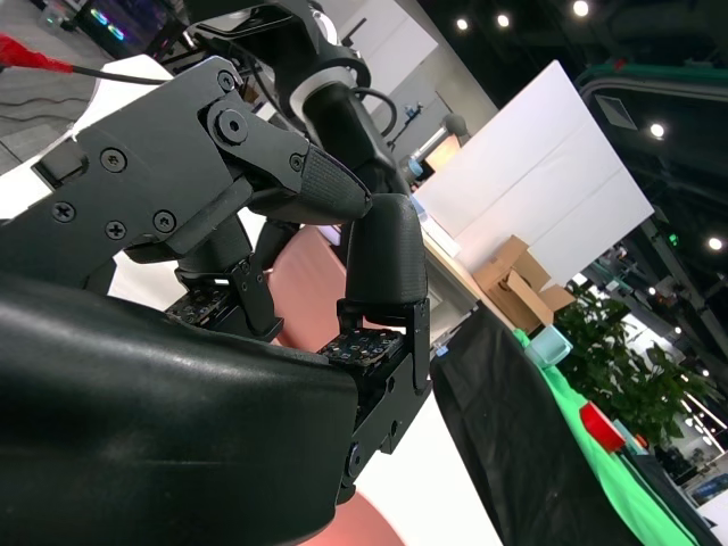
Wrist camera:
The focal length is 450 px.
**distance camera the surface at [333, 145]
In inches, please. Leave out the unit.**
12.5

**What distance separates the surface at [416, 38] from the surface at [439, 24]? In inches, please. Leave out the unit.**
76.8

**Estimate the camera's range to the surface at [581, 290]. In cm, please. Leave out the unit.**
365.2

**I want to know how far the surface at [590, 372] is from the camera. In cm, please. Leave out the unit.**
333.7

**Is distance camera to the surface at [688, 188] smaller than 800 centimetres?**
Yes

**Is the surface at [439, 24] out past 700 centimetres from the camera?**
No

